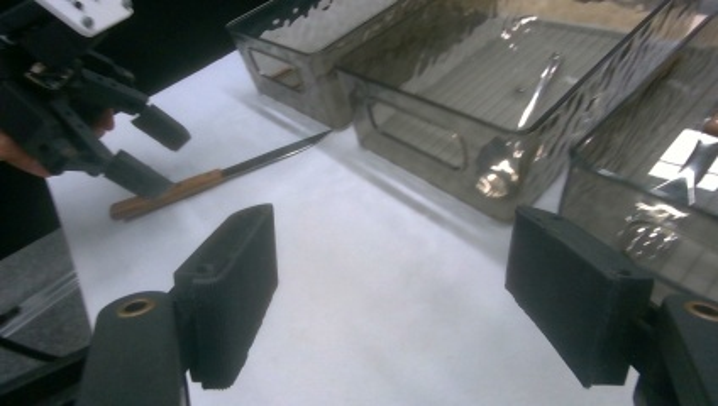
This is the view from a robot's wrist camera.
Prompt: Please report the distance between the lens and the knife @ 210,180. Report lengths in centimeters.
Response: about 32.2 centimeters

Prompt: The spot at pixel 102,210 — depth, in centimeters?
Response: about 33.8 centimeters

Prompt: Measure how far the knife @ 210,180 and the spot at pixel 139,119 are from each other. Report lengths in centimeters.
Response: about 7.5 centimeters

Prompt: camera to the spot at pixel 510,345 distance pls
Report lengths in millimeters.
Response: about 189 millimeters

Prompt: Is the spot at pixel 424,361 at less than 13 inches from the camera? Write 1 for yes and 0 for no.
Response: 1

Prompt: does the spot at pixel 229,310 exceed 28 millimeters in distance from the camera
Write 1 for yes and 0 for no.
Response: 1

